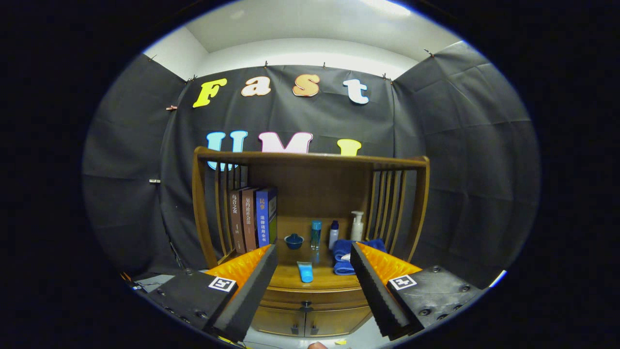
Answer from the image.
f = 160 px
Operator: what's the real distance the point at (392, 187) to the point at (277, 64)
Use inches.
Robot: Approx. 60.0 inches
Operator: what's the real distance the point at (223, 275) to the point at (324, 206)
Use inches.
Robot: Approx. 23.7 inches
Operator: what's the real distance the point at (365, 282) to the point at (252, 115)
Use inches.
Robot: Approx. 45.9 inches
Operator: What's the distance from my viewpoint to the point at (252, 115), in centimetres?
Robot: Approx. 96.7 centimetres
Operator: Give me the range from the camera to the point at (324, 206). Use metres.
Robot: Approx. 0.665 metres
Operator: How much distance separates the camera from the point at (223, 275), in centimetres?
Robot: Approx. 7.6 centimetres
